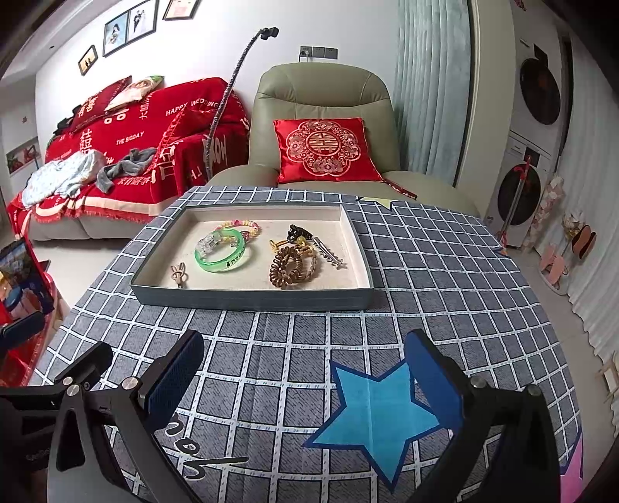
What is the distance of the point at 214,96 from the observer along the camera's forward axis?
1.18 m

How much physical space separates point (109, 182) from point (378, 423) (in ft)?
4.70

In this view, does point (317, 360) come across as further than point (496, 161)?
No

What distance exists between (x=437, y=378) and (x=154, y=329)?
27.5 cm

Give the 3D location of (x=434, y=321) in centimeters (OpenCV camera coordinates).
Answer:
(16.0, 6.9, 25.2)

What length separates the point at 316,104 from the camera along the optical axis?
1.01 meters

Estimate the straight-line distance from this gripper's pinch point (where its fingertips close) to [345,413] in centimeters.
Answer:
10.9

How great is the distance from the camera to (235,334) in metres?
0.24

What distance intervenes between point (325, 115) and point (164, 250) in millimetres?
1038

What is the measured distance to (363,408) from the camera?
0.18 metres

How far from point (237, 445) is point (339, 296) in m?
0.18

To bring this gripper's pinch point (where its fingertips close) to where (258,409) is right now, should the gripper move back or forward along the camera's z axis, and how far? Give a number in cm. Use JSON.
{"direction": "forward", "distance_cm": 4.6}

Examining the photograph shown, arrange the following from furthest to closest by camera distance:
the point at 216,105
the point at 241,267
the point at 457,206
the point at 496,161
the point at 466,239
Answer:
the point at 216,105 > the point at 496,161 > the point at 457,206 > the point at 466,239 > the point at 241,267

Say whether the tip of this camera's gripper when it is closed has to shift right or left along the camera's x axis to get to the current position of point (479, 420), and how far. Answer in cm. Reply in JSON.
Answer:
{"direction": "right", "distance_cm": 5.2}

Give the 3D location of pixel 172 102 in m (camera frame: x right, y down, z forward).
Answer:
(-0.885, -1.097, 1.154)

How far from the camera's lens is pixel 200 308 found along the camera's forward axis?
0.846 feet

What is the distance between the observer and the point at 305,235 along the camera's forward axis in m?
0.36

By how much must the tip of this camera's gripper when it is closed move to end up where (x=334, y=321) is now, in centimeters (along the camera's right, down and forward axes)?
(3.4, 2.6, 12.6)

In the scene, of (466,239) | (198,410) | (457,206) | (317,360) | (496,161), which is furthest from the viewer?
(496,161)

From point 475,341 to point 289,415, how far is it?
9.11 inches

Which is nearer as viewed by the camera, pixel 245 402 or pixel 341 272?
pixel 245 402

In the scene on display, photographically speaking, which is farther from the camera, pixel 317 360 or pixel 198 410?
pixel 317 360

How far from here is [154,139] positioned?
124.3 centimetres

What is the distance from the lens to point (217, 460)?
0.438 feet

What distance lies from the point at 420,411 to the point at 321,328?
0.14 m

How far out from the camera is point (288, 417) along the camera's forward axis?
17.2 centimetres

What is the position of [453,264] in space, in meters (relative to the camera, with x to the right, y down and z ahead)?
(0.250, 0.000, 0.339)
